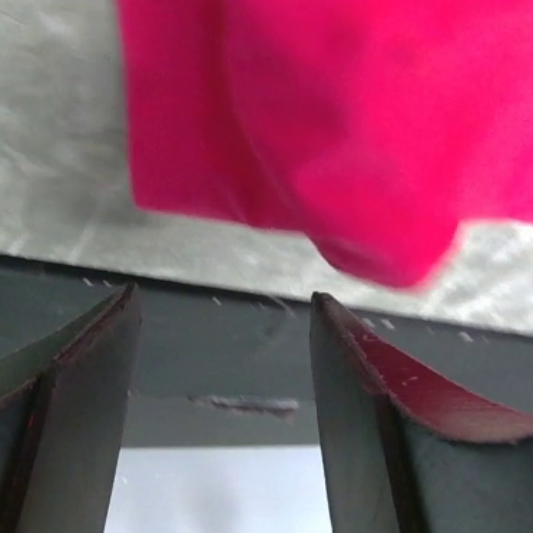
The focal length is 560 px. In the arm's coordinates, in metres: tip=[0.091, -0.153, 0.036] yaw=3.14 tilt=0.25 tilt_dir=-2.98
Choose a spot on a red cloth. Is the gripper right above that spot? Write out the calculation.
Red cloth: pixel (427, 42)
Going straight down, the gripper lands at: (200, 213)
Error right in the image: about 0.056 m
Error up in the image: about 0.056 m
Image right, in the arm's axes = (cos(yaw), sin(yaw)) = (cos(3.14), sin(3.14)) = (-1.000, 0.002)
Image up, in the arm's axes = (-sin(yaw), cos(yaw)) = (-0.002, -1.000)
Move = error right * image right + error up * image up = 0.056 * (-1.000, 0.002) + 0.056 * (-0.002, -1.000) = (-0.056, -0.056) m
Goal = tip + move = (0.091, -0.153) + (-0.056, -0.056) = (0.035, -0.209) m
Distance to move = sqrt((-0.056)^2 + (-0.056)^2) = 0.079 m
Lined up (within 0.02 m)? 0.079 >= 0.02, so no
